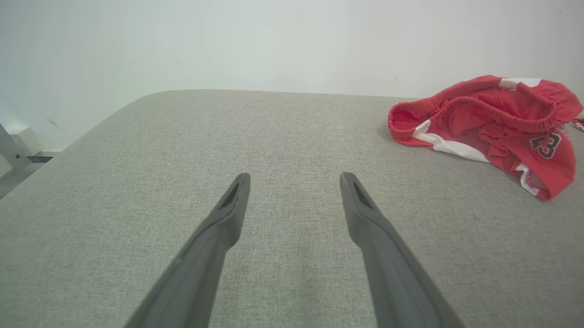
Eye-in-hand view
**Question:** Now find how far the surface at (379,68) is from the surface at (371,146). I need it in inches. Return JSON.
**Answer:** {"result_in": 16.6}

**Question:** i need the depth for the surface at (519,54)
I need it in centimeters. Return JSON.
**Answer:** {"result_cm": 56.4}

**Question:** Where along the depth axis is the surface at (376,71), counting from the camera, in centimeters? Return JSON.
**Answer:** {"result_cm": 59.7}

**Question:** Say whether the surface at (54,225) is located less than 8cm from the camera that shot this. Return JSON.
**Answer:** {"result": false}

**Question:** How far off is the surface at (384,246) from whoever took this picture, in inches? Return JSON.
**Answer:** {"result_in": 2.7}

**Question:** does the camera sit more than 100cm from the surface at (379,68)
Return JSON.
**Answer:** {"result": false}

